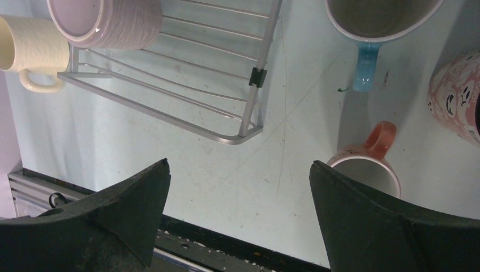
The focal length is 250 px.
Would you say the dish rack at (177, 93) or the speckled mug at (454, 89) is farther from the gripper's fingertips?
The dish rack.
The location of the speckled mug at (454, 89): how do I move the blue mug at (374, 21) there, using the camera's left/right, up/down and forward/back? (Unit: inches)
1.0 in right, 3.4 in down, 2.7 in back.
